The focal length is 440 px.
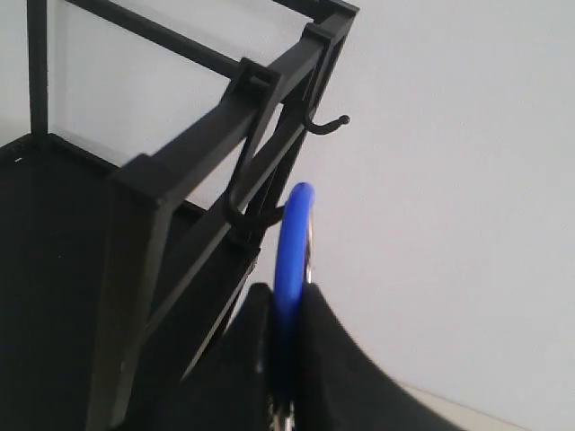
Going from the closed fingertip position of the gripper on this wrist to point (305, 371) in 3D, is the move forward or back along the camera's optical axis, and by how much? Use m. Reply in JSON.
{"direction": "back", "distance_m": 0.041}

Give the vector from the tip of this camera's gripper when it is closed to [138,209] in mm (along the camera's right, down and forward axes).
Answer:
(-31, -29, -26)

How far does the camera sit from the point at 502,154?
1.139 ft

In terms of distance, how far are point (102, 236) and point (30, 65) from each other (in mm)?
154

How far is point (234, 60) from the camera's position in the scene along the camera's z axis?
12.67 inches

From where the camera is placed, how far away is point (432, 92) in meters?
0.330

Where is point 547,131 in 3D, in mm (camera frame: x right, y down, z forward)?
(192, -48, 329)

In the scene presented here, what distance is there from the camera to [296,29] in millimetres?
322

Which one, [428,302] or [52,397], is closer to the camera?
[52,397]

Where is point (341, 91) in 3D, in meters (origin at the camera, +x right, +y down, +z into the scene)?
(0.043, -0.082, 0.344)

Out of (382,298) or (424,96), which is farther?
(382,298)

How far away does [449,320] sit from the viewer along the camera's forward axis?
463 millimetres

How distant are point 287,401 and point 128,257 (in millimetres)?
48

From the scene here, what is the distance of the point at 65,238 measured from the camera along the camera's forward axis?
1.109ft

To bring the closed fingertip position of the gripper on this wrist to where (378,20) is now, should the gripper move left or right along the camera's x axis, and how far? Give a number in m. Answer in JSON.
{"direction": "right", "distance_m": 0.065}

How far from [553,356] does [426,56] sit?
0.352 meters

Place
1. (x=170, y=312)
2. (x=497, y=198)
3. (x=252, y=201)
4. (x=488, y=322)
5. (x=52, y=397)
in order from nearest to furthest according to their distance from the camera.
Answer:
(x=52, y=397) → (x=170, y=312) → (x=252, y=201) → (x=497, y=198) → (x=488, y=322)

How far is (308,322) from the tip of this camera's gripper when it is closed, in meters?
0.028

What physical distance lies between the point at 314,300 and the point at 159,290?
0.068 m

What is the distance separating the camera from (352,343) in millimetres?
87

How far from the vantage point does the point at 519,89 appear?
316 mm

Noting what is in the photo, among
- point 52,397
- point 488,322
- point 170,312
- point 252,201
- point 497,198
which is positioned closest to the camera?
point 52,397

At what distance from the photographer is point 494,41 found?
30.2 centimetres

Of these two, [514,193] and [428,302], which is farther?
[428,302]

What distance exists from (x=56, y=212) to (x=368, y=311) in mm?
320

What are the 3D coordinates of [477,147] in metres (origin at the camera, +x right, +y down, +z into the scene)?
(0.149, -0.038, 0.348)

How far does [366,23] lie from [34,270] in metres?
0.287
